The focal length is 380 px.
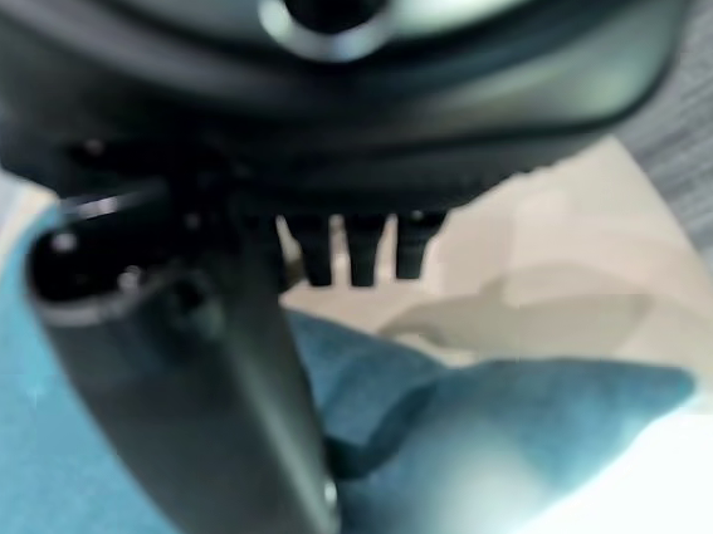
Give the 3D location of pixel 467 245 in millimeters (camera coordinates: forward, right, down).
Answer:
(283, 82, -16)

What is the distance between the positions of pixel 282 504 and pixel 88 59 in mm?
92

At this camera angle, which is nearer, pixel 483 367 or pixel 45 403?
pixel 483 367

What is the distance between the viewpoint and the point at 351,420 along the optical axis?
180 mm

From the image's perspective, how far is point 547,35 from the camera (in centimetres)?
4.5

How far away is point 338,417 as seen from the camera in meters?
0.182

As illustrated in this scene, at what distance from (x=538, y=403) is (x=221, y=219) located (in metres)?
0.148

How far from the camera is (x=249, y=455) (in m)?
0.076

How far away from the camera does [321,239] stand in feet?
0.428

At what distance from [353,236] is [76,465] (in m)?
0.213

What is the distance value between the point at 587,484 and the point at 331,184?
0.166 metres

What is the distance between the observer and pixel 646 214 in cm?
25.4

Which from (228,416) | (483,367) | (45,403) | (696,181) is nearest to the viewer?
(228,416)

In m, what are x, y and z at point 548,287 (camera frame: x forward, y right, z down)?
(0.247, 0.126, 0.013)

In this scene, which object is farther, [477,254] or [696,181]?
[696,181]

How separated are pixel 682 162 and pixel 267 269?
677mm

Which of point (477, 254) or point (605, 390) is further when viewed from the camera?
point (477, 254)

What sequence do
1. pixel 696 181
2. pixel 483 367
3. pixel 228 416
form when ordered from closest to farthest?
pixel 228 416 < pixel 483 367 < pixel 696 181

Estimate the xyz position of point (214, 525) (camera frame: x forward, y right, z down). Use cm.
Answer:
(8.4, -3.3, 6.0)

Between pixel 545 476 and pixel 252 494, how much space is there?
120 millimetres

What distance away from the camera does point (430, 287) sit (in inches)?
11.64

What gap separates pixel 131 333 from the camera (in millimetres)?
55

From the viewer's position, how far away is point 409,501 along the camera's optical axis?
14.1 centimetres
